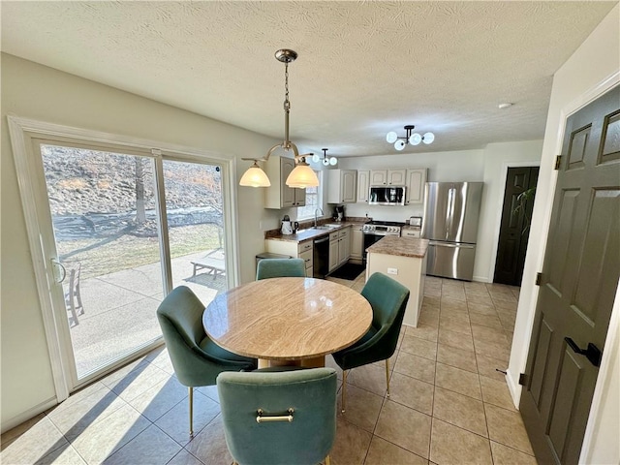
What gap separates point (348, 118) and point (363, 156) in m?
3.09

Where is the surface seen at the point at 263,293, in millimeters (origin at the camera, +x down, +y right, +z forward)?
(496, -377, 2010)

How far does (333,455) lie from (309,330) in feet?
2.63

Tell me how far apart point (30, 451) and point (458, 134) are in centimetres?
508

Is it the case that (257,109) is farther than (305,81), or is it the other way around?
(257,109)

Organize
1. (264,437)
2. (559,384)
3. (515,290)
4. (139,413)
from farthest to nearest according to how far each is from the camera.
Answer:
1. (515,290)
2. (139,413)
3. (559,384)
4. (264,437)

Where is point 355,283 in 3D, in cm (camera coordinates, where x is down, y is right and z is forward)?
(91, 80, 437)

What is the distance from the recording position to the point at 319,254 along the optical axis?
430cm

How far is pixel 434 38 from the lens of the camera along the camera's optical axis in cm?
133

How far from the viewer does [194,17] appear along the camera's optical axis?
1185 millimetres

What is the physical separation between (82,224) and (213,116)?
1647mm

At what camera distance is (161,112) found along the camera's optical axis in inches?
93.0

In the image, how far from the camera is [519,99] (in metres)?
2.19

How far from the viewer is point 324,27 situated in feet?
4.09

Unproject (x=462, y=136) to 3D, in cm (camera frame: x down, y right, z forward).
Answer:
(-140, 222, 357)

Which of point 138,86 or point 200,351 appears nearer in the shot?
point 200,351

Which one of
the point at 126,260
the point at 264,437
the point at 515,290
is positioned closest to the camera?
the point at 264,437

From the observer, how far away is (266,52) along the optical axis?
1.47m

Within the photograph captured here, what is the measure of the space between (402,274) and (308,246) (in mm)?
1537

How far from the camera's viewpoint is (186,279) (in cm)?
291

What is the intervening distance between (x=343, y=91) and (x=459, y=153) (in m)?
3.82

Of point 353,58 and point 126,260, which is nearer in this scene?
point 353,58

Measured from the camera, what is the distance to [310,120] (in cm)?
290
